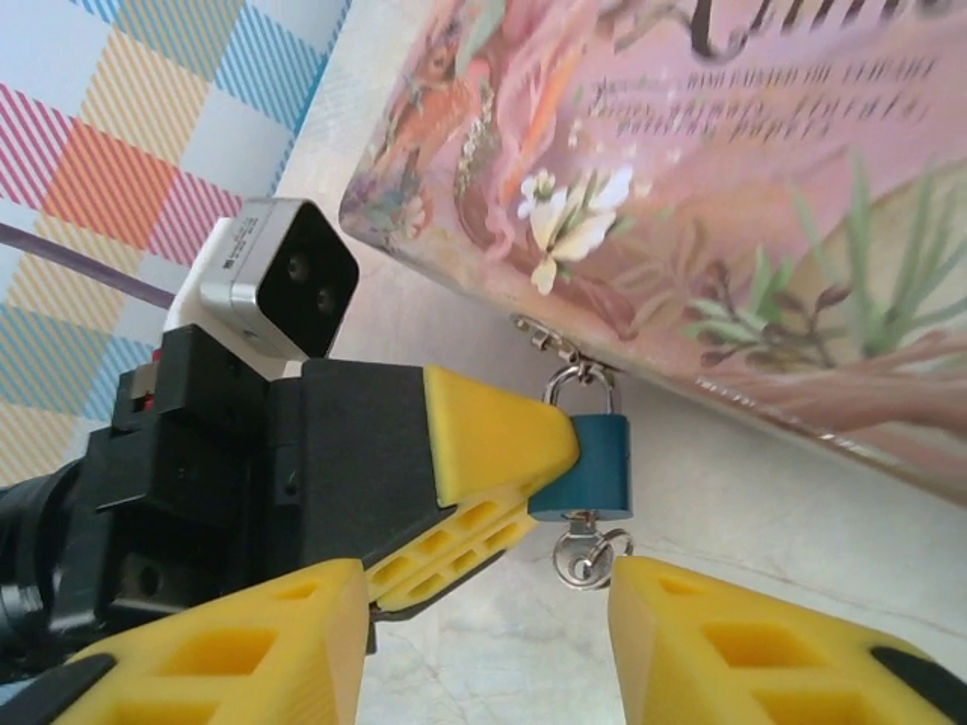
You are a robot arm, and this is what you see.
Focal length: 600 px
- Which side of the fingers is the padlock at (x=596, y=487) on, and how far over (millimetres)?
- 26 millimetres to the right
- The padlock at (x=596, y=487) — depth (millimetres)?
- 137 millimetres
